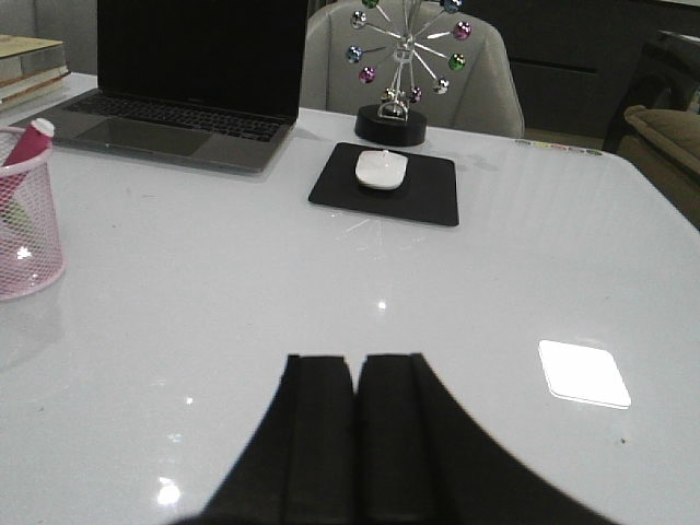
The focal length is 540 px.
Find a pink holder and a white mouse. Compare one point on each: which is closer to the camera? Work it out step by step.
Pink holder: pixel (33, 263), depth ~ 38.5 cm
White mouse: pixel (380, 170), depth ~ 62.3 cm
Depths: 38.5 < 62.3
Closer to the camera: pink holder
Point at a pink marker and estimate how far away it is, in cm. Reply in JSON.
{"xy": [37, 136], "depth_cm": 36.2}
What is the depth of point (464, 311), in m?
0.439
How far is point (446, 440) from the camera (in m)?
0.084
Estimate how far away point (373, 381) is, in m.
0.107
